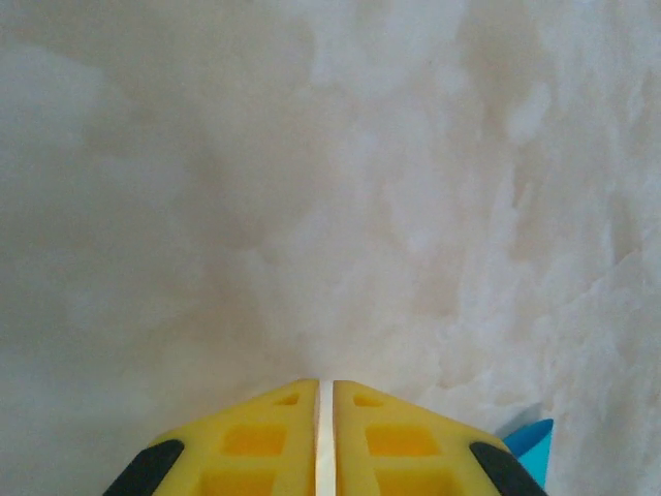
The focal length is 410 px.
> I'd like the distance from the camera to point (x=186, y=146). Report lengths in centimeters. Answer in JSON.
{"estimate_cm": 7.3}
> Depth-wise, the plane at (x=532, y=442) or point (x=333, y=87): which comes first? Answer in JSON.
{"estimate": "point (x=333, y=87)"}
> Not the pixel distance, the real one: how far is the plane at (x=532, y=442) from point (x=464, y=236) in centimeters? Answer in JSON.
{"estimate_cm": 9.2}
